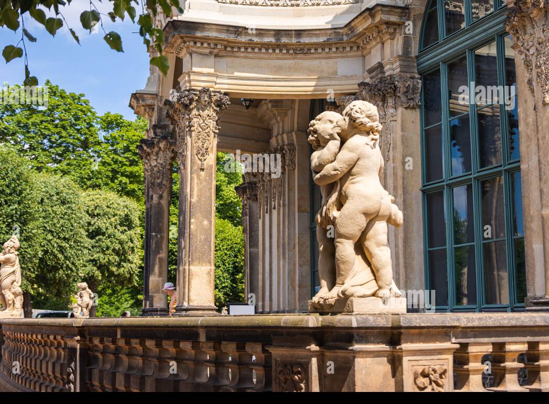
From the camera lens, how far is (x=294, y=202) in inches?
1023

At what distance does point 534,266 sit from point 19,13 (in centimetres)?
1013

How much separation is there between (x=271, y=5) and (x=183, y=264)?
7.60 metres

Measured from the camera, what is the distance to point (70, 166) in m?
44.9

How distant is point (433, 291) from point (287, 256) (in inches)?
315

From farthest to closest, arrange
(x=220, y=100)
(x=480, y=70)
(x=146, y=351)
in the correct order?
(x=220, y=100) > (x=480, y=70) > (x=146, y=351)

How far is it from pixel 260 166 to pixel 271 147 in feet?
2.43

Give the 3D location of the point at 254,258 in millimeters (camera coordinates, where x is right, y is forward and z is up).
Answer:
(-713, 28655, -2056)

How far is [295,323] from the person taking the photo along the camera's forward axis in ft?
18.6

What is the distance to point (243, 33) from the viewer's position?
2088 centimetres

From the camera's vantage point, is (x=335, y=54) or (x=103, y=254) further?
(x=103, y=254)

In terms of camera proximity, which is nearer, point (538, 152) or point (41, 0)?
point (41, 0)

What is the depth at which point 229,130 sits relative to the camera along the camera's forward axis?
28.0 meters

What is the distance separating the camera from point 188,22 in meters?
20.3

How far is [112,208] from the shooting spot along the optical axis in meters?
44.1

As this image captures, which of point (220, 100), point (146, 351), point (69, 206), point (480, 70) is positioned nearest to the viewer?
point (146, 351)

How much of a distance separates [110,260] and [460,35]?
30633 millimetres

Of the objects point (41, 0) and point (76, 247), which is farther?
point (76, 247)

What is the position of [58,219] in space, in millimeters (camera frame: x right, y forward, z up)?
(-10313, 37590, -816)

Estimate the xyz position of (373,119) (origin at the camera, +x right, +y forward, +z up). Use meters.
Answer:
(0.87, 7.01, 0.73)

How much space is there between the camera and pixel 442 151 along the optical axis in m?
18.5

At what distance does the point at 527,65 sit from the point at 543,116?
107 centimetres

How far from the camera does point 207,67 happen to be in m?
20.9
